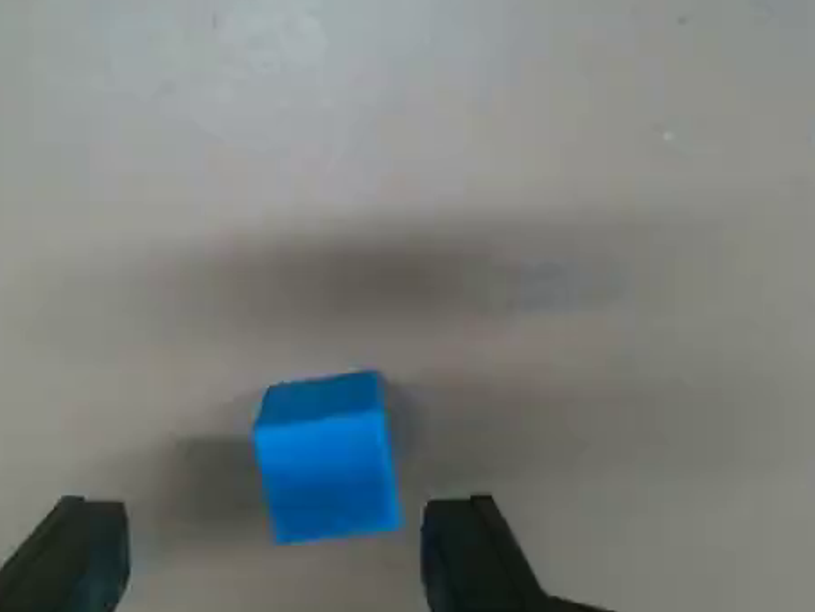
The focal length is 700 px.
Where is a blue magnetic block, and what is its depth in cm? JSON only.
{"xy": [322, 429], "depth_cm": 17.7}
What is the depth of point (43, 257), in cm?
20.7
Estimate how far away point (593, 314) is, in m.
0.207
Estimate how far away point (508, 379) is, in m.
0.211
